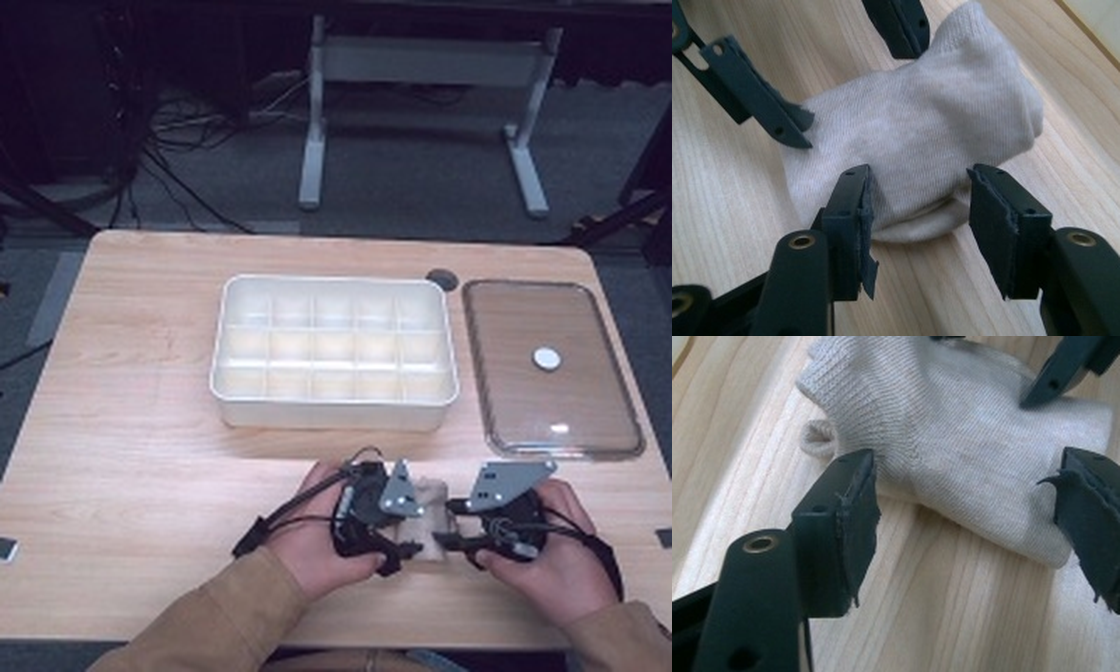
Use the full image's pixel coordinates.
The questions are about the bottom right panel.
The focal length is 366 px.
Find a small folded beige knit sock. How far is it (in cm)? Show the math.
Pixel: (956, 439)
Endpoints: (810, 357), (1047, 476)
Apparent size = √((1047 − 810)² + (476 − 357)²) = 265 px
True size ≈ 6.2 cm
Distance = focal length × true size / apparent size = 366 × 6.2 / 265 = 8.6 cm
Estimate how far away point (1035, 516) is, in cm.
9.1
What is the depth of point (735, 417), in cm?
14.1
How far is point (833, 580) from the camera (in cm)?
6.5
